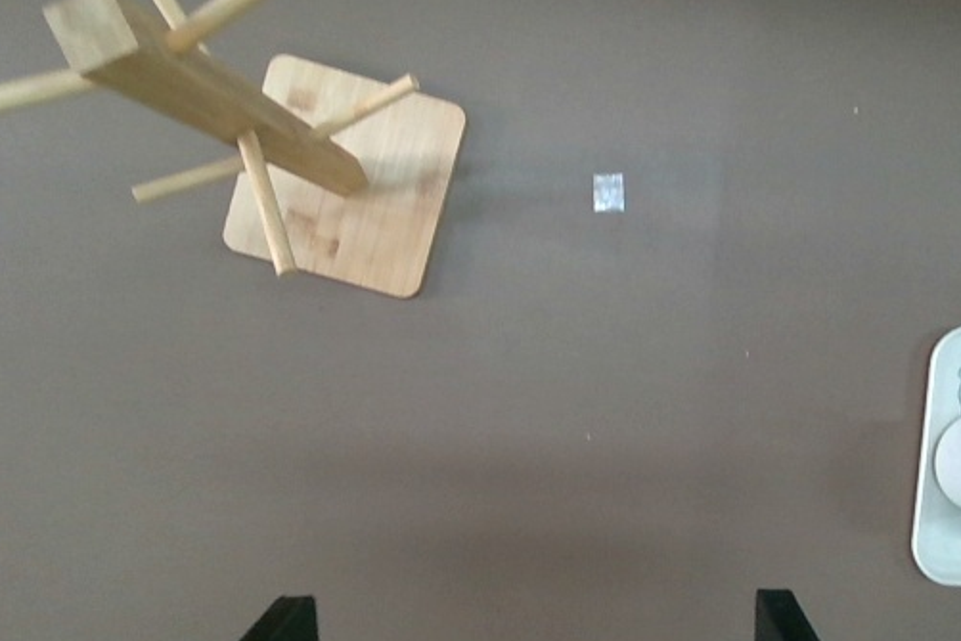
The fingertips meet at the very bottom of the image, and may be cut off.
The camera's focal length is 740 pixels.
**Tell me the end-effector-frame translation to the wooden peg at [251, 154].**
Left: 157 mm, up: 131 mm and forward: 213 mm

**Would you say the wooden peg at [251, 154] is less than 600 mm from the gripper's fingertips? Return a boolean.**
True

